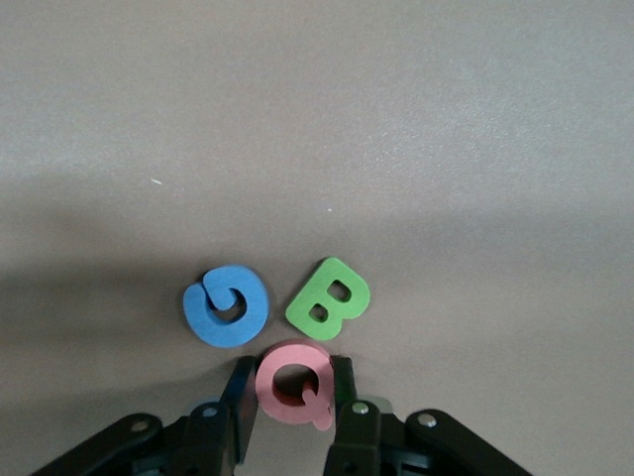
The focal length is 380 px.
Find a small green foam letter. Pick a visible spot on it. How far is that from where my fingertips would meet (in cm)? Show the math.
Where the fingertips would meet: pixel (293, 379), depth ≈ 16.4 cm
Small green foam letter: pixel (335, 295), depth ≈ 15.7 cm
Forward = object depth - fingertip depth = 15.7 - 16.4 = -0.7 cm
Right of the fingertips ≈ 1.7 cm
Down from the fingertips ≈ -3.7 cm
Total distance = √(forward² + right² + down²) = √((-0.7)² + 1.7² + (-3.7)²) = 4.1 cm
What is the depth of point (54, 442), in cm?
15.8
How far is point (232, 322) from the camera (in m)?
0.15
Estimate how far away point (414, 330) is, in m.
0.16
